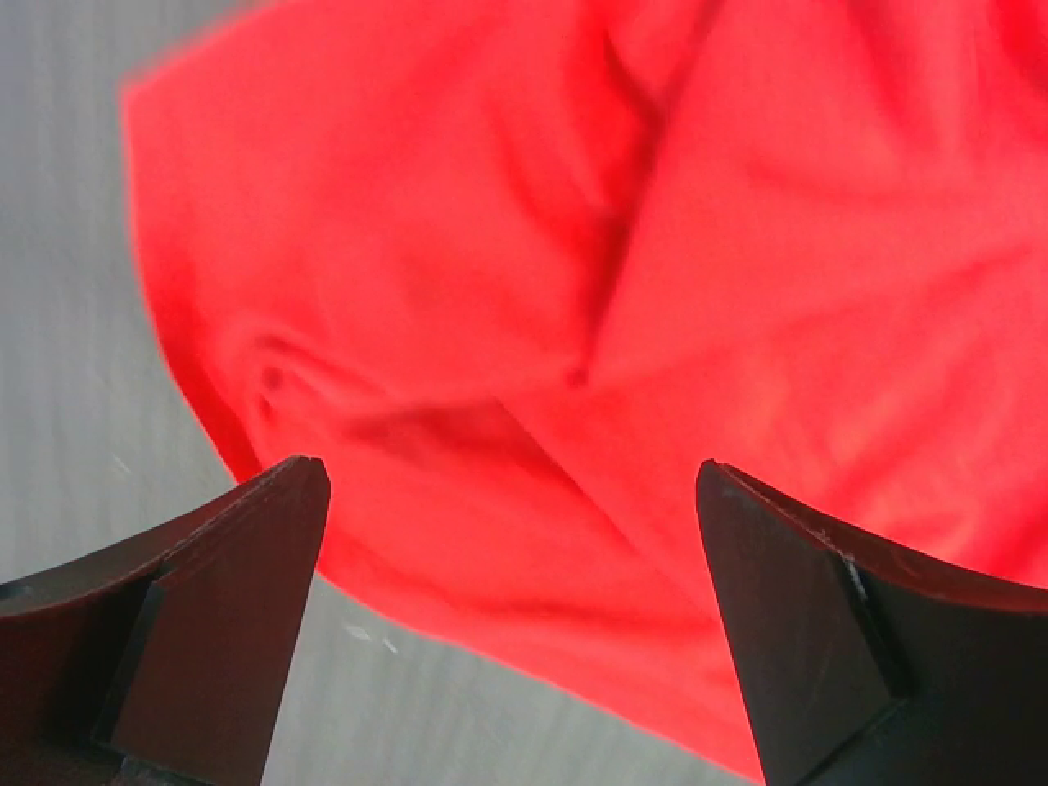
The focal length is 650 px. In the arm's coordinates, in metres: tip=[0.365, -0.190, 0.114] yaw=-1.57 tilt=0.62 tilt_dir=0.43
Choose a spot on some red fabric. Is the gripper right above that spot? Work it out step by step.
Red fabric: pixel (511, 257)
Where the gripper would land: (583, 374)
Offset right in the image: about -0.023 m
Offset up in the image: about 0.041 m
Image right, in the arm's axes = (cos(yaw), sin(yaw)) = (cos(-1.57), sin(-1.57)) = (0.001, -1.000)
Image up, in the arm's axes = (-sin(yaw), cos(yaw)) = (1.000, 0.001)
Move = offset right * image right + offset up * image up = -0.023 * (0.001, -1.000) + 0.041 * (1.000, 0.001) = (0.041, 0.023) m
Target = tip + move = (0.365, -0.190) + (0.041, 0.023) = (0.406, -0.167) m
Length of the move = sqrt(0.041^2 + 0.023^2) = 0.047 m
Lined up (within 0.02 m)? 0.047 >= 0.02, so no
